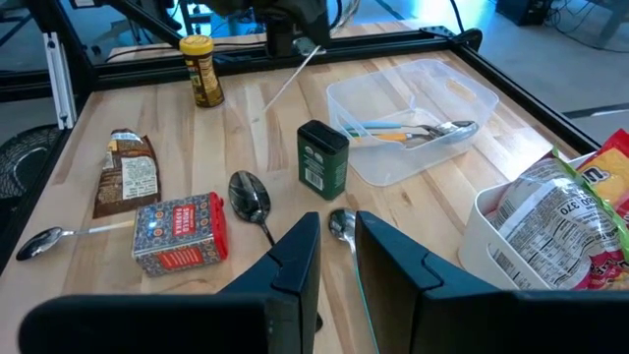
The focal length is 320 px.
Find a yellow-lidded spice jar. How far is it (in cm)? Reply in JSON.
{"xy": [195, 44], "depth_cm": 47.1}
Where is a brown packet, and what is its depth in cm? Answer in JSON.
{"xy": [130, 186], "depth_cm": 39.8}
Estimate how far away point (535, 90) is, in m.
2.166
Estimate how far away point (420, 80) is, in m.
0.601
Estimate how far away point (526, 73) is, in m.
2.346
